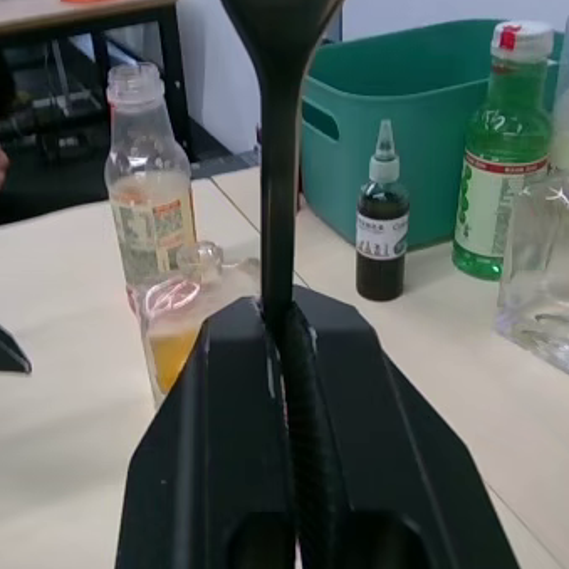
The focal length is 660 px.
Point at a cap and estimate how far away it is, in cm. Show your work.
Location: (519, 39)
Edge pixels: (494, 41), (553, 41)
Span in pixels = 553 - 494 = 59 px
Actual span ≈ 3.9 cm
Depth = focal length × actual span / span in pixels = 660 × 3.9 / 59 = 43.6 cm
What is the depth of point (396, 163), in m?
0.479
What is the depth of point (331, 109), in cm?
54.7
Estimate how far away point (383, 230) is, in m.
0.497
